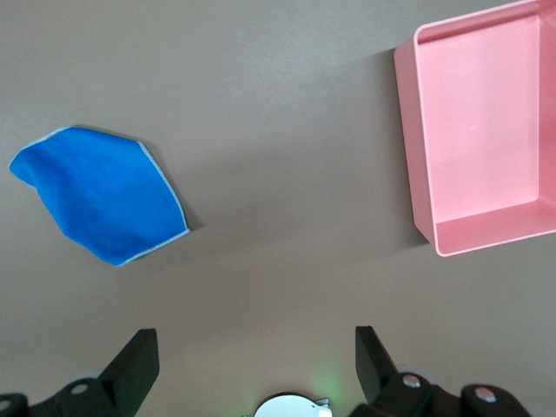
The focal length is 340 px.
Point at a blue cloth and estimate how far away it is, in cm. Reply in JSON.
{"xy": [99, 182], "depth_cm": 55.6}
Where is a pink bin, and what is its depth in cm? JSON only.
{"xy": [475, 73], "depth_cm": 52.3}
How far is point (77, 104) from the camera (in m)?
0.523
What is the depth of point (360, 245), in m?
0.605
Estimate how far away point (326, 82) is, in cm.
52.3
